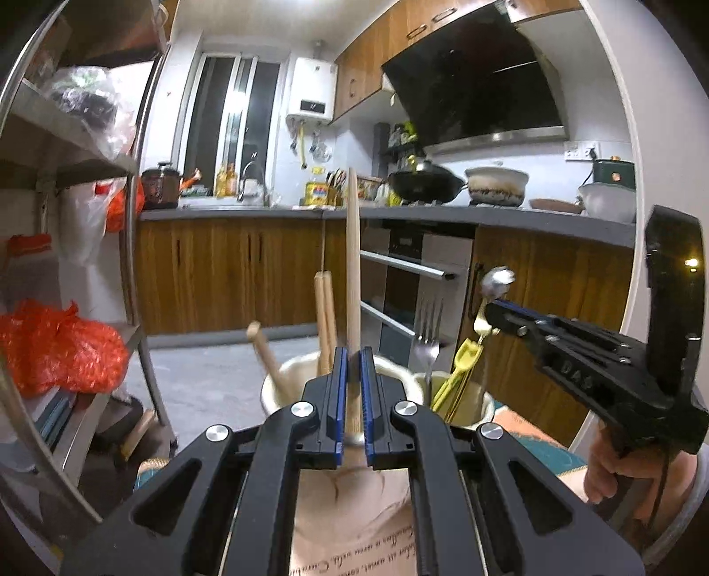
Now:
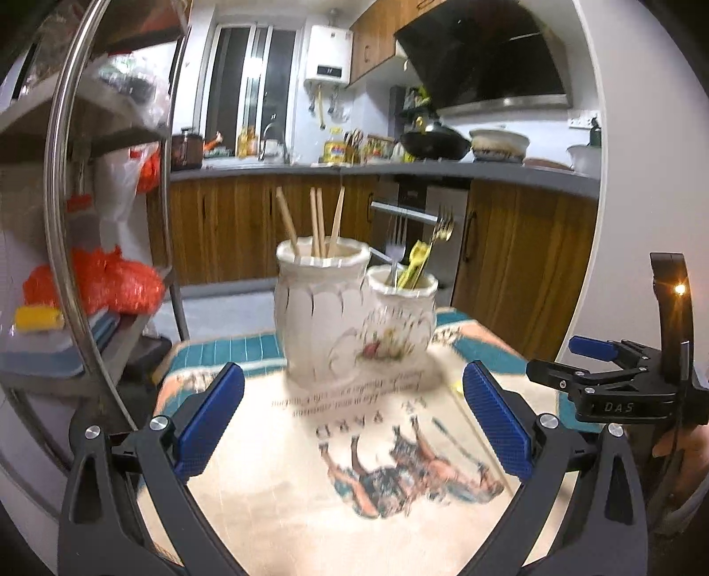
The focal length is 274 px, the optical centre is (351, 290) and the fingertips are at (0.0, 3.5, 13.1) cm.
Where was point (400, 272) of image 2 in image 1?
[438, 378]
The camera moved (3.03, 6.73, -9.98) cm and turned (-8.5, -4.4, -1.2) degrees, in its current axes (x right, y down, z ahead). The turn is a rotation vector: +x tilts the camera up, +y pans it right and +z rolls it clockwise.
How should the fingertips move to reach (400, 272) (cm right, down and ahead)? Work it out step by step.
In image 1: (438, 378)
Lens distortion: too large to triangulate
Estimated depth ≈ 31.7 cm
Right of the camera ≈ 5.8 cm
Down from the camera ≈ -2.2 cm
Offset = (right, down, depth) − fingertips = (5.8, -2.2, 31.7) − (0.0, 3.5, 13.1) = (5.8, -5.7, 18.6) cm
Between the fingers? no
